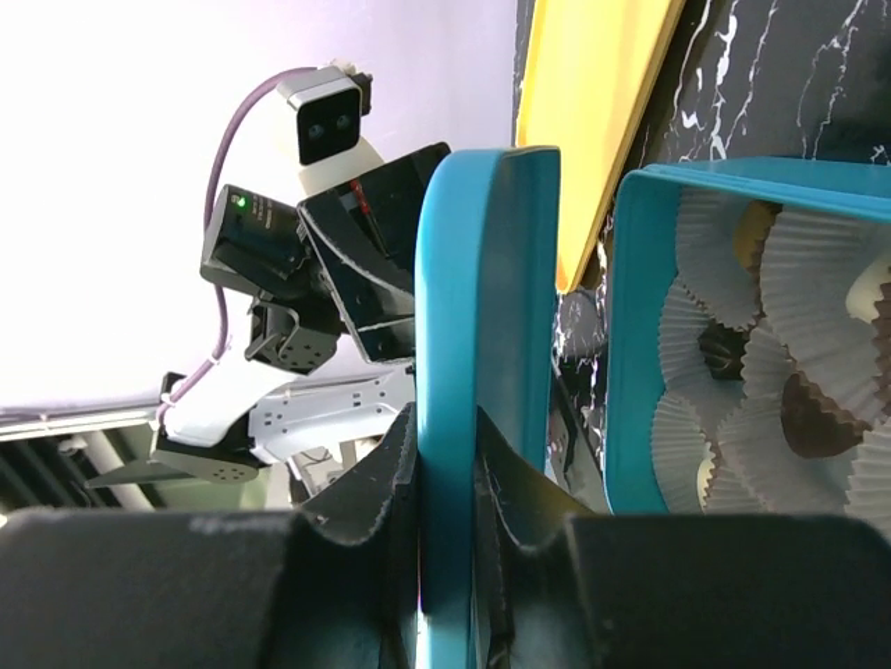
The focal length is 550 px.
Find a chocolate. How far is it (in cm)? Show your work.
Location: (815, 431)
Endpoints: (783, 401), (846, 450)
Span in pixels = sqrt((846 - 783)**2 + (450 - 401)**2) = 80 px
True span ~ 2.7 cm
Depth = focal length * true span / span in pixels = 550 * 2.7 / 80 = 18.6 cm
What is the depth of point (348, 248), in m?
0.286
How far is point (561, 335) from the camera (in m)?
0.563
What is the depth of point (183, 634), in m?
0.029
